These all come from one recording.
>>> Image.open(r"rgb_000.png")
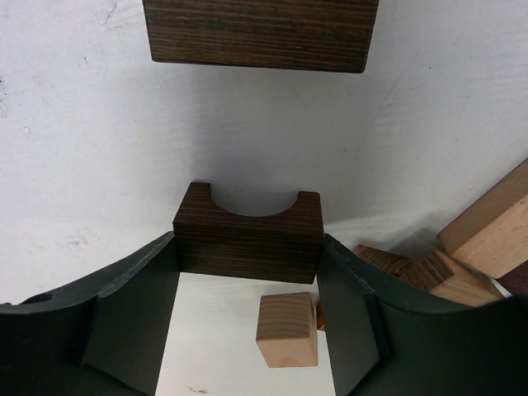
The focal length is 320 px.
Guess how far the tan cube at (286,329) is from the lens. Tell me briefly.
The camera is 17.4 cm from the tan cube at (286,329).

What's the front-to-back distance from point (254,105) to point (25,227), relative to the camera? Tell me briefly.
by 5.4 cm

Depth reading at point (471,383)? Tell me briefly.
Point (471,383) sits about 4.6 cm away.

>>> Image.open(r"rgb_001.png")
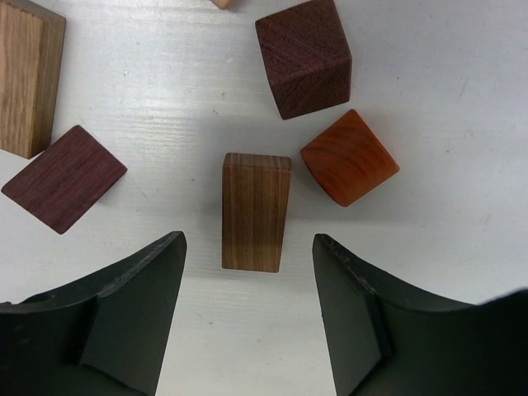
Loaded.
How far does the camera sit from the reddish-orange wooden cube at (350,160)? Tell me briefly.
The reddish-orange wooden cube at (350,160) sits about 13.3 cm away.

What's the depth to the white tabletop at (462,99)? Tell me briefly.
It's roughly 13.4 cm from the lens.

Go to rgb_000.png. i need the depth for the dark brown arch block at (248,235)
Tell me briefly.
Roughly 12.8 cm from the viewpoint.

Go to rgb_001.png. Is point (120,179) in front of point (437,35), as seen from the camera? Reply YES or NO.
NO

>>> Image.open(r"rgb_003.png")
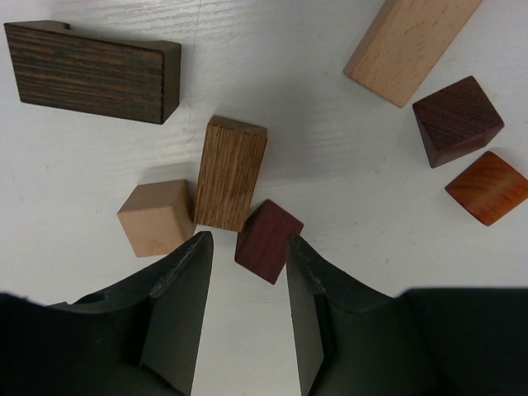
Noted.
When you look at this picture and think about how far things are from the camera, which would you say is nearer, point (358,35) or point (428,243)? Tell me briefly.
Point (358,35) is closer to the camera.

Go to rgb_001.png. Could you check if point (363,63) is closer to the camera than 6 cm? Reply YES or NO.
NO

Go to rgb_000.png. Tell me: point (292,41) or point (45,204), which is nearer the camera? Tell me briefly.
Point (292,41) is nearer.

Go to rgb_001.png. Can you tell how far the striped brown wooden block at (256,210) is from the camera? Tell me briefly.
Around 14.5 cm.

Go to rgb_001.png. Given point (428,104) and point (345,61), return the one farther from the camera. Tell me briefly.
Point (428,104) is more distant.

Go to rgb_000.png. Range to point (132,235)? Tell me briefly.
17.6 cm from the camera.

